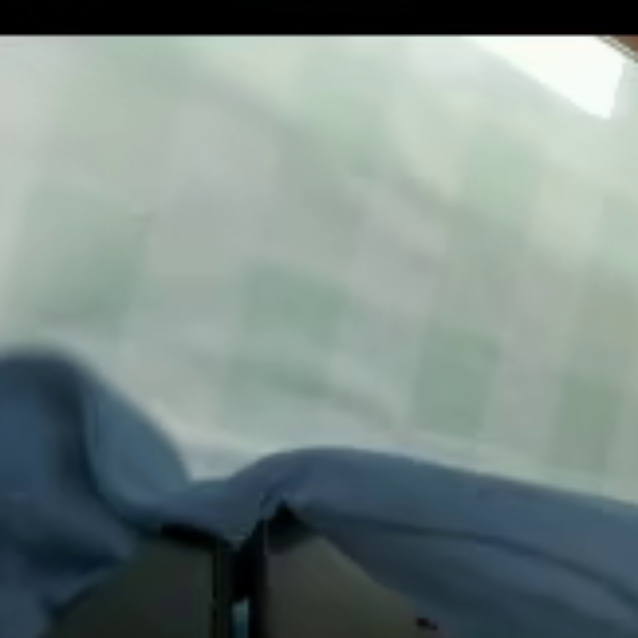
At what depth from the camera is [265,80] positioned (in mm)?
310

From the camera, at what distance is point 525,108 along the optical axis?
37.3 centimetres

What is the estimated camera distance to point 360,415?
0.331 meters

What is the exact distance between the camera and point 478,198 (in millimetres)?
360

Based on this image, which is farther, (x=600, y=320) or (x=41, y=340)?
(x=600, y=320)

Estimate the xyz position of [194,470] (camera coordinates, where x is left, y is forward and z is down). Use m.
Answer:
(0.039, 0.294, 0.048)

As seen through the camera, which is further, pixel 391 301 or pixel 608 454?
pixel 608 454

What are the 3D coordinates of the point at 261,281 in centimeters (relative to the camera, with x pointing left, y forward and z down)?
(1.9, 30.8, -1.2)

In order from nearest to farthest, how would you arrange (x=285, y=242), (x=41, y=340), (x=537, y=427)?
(x=41, y=340)
(x=285, y=242)
(x=537, y=427)

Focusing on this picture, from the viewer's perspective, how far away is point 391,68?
338 millimetres

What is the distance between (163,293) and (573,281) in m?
0.181

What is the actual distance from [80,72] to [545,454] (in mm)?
231

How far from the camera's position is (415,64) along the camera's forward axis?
1.128 ft

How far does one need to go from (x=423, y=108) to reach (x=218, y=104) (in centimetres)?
8.3

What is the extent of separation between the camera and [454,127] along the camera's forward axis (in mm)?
354

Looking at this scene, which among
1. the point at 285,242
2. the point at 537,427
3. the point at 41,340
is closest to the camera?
the point at 41,340

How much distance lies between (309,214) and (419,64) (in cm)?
7.2

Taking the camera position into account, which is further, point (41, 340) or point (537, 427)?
point (537, 427)

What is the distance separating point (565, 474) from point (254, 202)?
17.9cm

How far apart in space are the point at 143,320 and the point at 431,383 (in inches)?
4.60

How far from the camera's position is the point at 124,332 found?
28.0cm

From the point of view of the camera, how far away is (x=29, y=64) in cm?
26.6

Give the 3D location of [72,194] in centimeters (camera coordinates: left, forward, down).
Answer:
(7.1, 27.2, -3.6)
